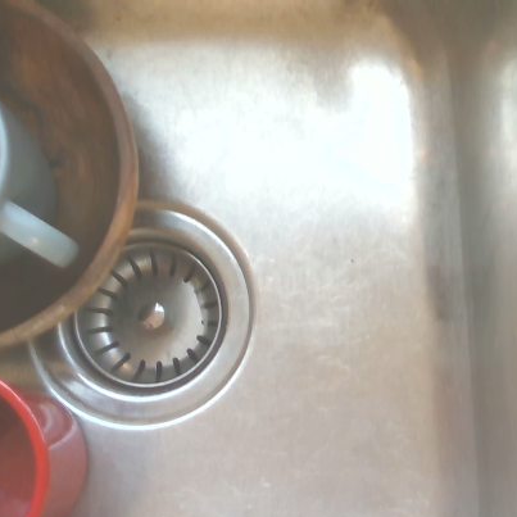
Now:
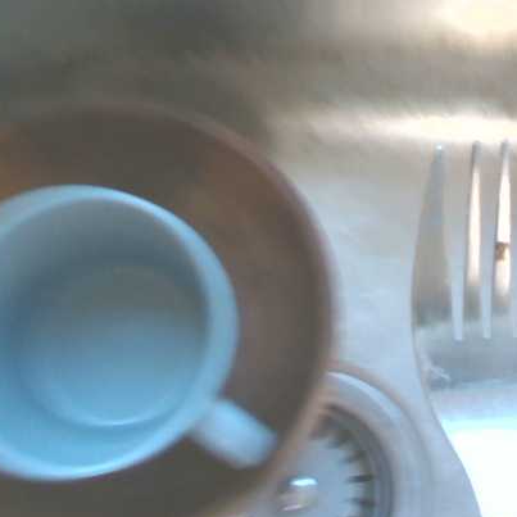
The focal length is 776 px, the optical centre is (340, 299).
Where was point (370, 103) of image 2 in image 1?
out of view
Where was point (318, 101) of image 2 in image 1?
out of view
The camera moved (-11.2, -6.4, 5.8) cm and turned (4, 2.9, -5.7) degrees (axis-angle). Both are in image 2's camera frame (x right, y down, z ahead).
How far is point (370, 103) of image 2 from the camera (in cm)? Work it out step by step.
Match in image 1: out of view, so can't triangulate
Depth by eye ≈ 38.1 cm
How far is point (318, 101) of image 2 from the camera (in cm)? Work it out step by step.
Match in image 1: out of view, so can't triangulate
Depth by eye ≈ 38.1 cm
